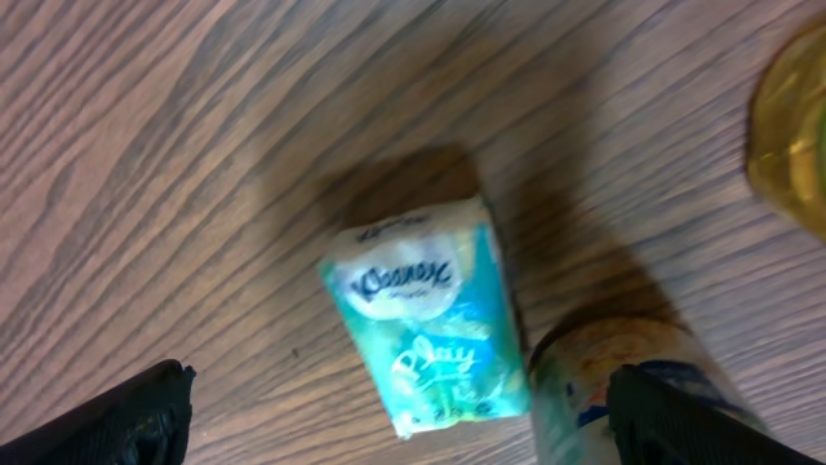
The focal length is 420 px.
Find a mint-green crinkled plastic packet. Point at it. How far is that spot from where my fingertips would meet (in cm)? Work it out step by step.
Where the fingertips would meet: pixel (408, 384), depth ~ 9.5 cm
Mint-green crinkled plastic packet: pixel (411, 266), depth ~ 12.1 cm
Forward = object depth - fingertip depth = 12.1 - 9.5 = 2.6 cm
Right of the fingertips ~ 0.1 cm
Down from the fingertips ~ -2.4 cm
Straight-line distance = sqrt(forward**2 + right**2 + down**2) = sqrt(2.6**2 + 0.1**2 + (-2.4)**2) = 3.5 cm
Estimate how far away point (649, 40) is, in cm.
11.3
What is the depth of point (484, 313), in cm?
12.4
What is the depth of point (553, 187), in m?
0.13
